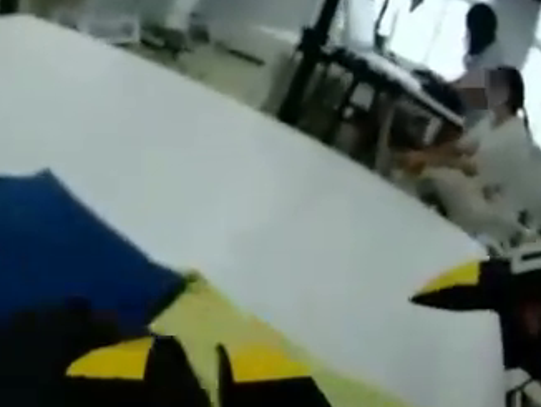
1. How far is the surface at (458, 309) from the template at pixel (337, 386) (cm)?
8.9 centimeters
2. Can you estimate how far the surface at (457, 27) is from the surface at (430, 108) (cm)?
387.5 centimeters
3. Of the two, the surface at (27, 367) and the template at pixel (337, 386), which one is farther back?
the template at pixel (337, 386)
4. Let me check the distance from the surface at (344, 308) to the surface at (27, 367). Report lengths in cm.
21.8 centimeters
